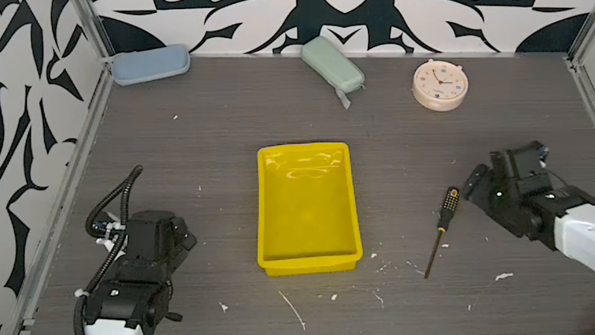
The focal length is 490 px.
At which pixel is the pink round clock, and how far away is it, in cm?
(438, 86), 114.3 cm
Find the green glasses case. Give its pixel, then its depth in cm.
(345, 79), 115.4 cm
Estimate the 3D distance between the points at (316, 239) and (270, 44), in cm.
54.6
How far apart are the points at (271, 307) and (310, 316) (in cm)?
6.9
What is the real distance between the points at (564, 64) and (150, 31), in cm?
103.8
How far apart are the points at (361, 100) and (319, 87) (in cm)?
10.6
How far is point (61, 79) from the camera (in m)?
1.07
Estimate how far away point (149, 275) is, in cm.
63.6
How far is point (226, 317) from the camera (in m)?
0.85
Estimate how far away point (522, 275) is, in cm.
89.1
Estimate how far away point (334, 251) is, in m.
0.91
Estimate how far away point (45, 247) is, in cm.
97.7
